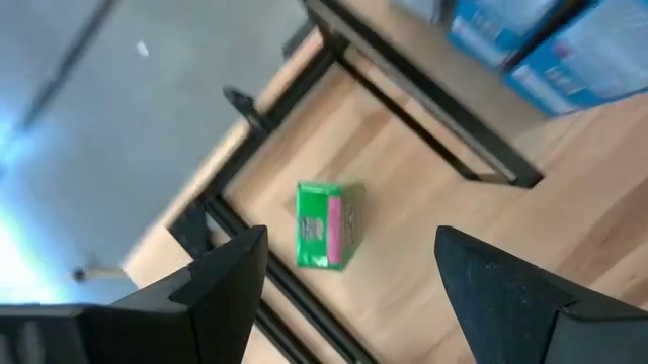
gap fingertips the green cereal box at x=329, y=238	0.158 metres
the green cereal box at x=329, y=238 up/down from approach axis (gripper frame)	down 0.076 metres
